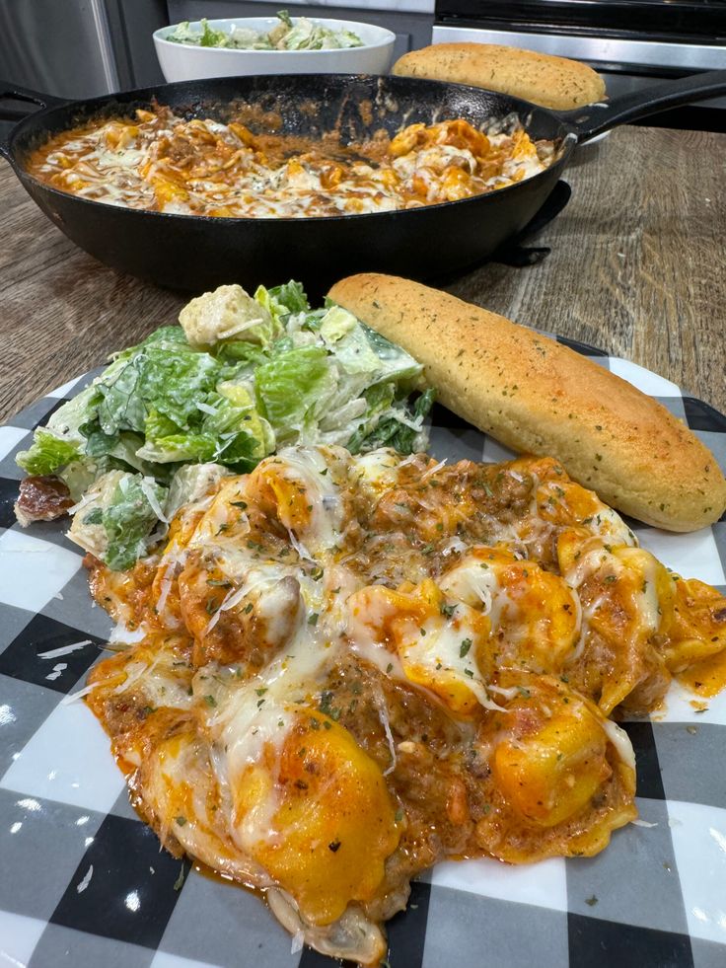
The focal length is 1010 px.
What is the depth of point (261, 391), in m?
0.533
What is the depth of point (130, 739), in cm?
42.9
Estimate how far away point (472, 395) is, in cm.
53.3
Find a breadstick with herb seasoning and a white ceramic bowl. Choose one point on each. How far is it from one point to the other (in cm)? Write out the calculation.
Breadstick with herb seasoning: pixel (506, 73), depth ≈ 88.4 cm
White ceramic bowl: pixel (272, 60), depth ≈ 84.4 cm
Difference across the image ≈ 20.2 cm
Depth difference = 88.4 - 84.4 = 4.0 cm
Straight-line distance = sqrt(difference across the image^2 + depth difference^2) = sqrt(20.2^2 + 4.0^2) = 20.6 cm
